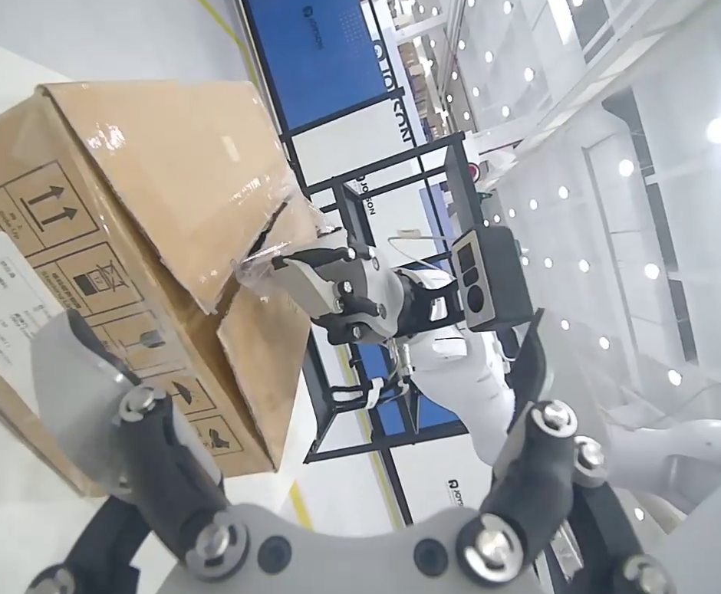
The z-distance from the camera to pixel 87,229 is 0.16 m.
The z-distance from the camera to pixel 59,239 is 0.16 m.
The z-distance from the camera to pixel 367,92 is 2.99 m.
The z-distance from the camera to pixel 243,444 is 0.22 m.
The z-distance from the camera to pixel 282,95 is 3.04 m.
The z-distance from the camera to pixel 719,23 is 3.10 m.
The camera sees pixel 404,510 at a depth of 3.33 m.
